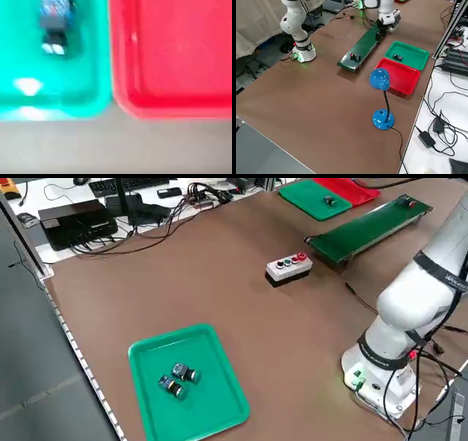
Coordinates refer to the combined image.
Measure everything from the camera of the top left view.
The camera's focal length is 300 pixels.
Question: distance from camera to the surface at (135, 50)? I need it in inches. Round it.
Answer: 15 inches.

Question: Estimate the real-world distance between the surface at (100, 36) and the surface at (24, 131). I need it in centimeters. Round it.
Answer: 17 centimeters.

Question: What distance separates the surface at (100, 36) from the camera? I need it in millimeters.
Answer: 353 millimeters.

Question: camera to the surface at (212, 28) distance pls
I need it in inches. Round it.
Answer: 14 inches.

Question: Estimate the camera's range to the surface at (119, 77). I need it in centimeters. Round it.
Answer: 35 centimeters.

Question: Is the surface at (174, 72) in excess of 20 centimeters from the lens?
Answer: Yes.

